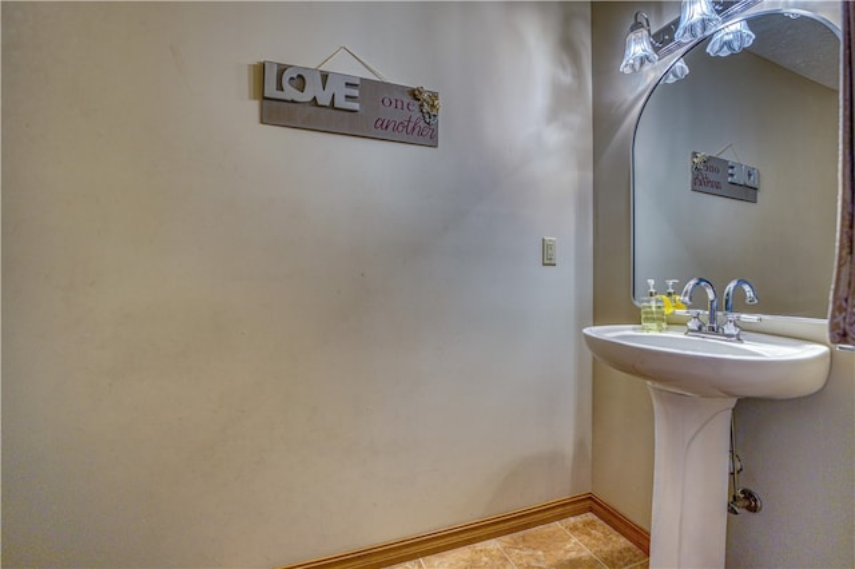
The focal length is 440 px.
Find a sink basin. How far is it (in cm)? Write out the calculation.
Position in the image: (714, 362)
Opposite edges: (588, 346), (826, 373)
Span in the image = √((826 - 588)² + (373 - 346)²) = 240 px
Real span ≈ 55.2 cm
Depth = focal length · real span / span in the image = 440 · 55.2 / 240 = 101.2 cm
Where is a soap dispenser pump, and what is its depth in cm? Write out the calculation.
Position in the image: (652, 310)
Opposite edges: (651, 279), (653, 331)
Span in the image = √((653 - 651)² + (331 - 279)²) = 52 px
Real span ≈ 16.4 cm
Depth = focal length · real span / span in the image = 440 · 16.4 / 52 = 138.8 cm
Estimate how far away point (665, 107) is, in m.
1.518
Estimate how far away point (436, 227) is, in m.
1.529
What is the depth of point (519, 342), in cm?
165.4
